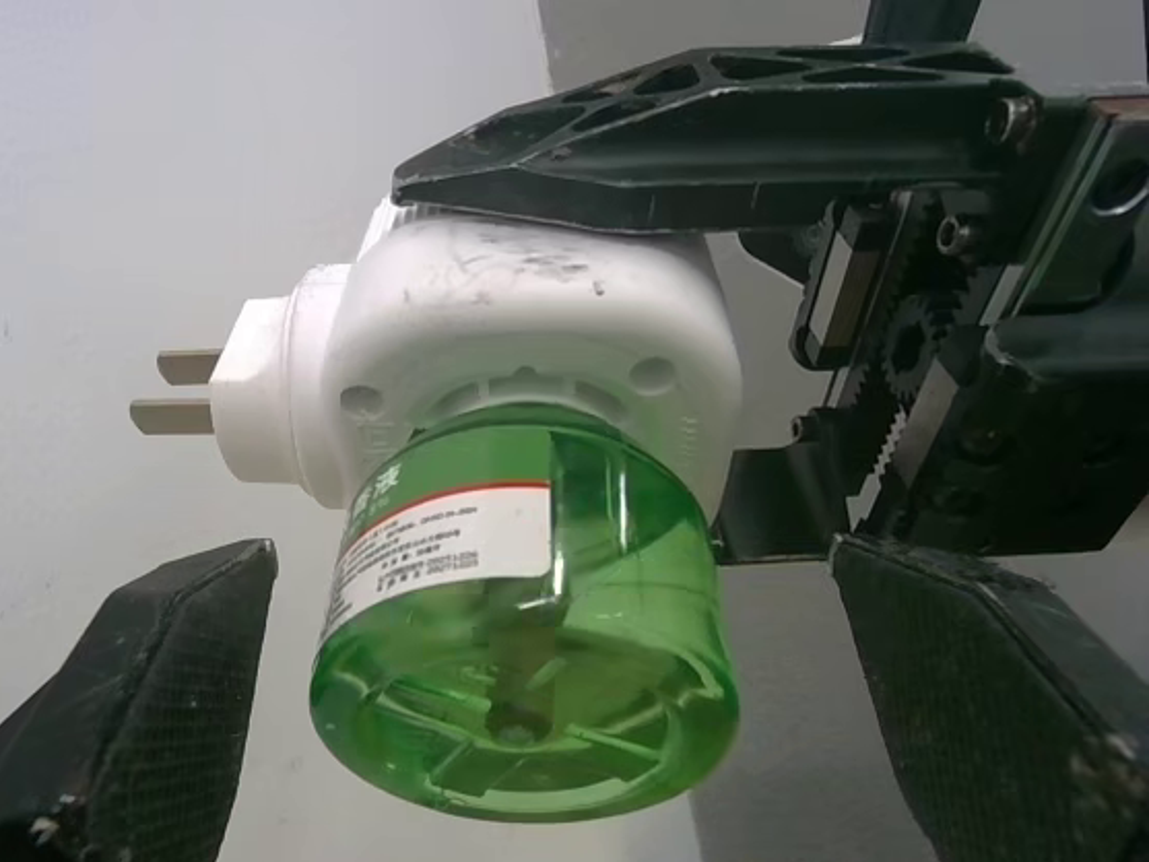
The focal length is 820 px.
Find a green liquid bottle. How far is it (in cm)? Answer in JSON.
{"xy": [522, 665], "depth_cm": 8.0}
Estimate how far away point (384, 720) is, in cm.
9.0
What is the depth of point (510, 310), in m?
0.089
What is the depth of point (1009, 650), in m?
0.068
